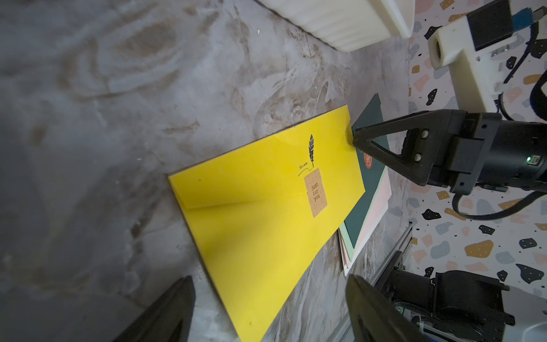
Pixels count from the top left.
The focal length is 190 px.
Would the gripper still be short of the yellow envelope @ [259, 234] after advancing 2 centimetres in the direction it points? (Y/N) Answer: Y.
